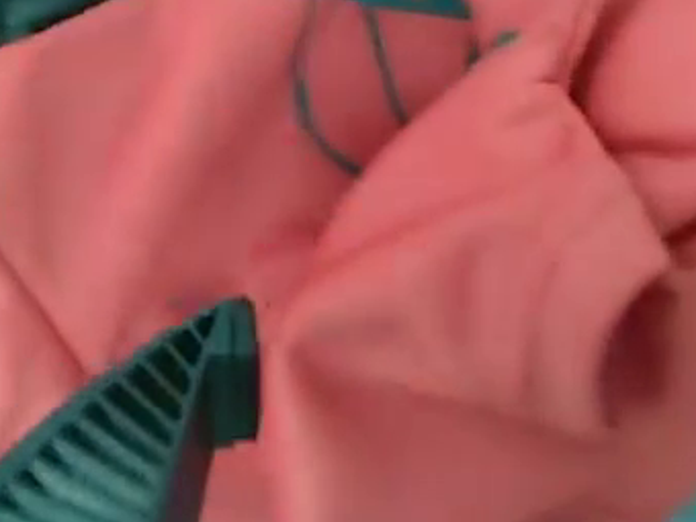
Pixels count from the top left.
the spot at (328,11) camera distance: 7.0 inches
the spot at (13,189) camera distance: 5.8 inches
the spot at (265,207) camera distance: 6.9 inches
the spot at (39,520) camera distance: 3.5 inches
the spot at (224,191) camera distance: 6.7 inches
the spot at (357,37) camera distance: 7.2 inches
